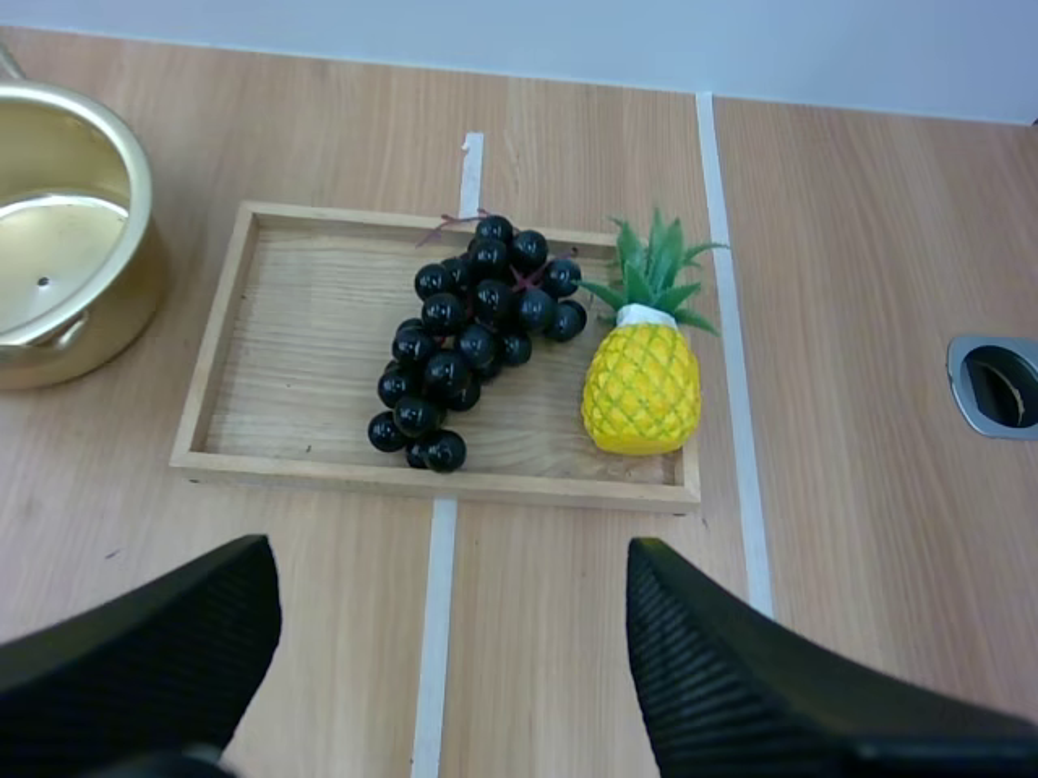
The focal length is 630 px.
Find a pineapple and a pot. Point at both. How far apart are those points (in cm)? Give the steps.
Pineapple: pixel (643, 401), depth ≈ 28.8 cm
Pot: pixel (81, 258), depth ≈ 35.7 cm
Offset across the image ≈ 31.8 cm
Depth offset = 35.7 − 28.8 = 6.9 cm
Distance = √(offset across the image² + depth offset²) = √(31.8² + 6.9²) = 32.5 cm
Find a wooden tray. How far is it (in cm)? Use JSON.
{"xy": [315, 292], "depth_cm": 35.8}
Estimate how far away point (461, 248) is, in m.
0.38
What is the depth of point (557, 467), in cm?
33.0
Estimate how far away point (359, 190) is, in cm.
39.8
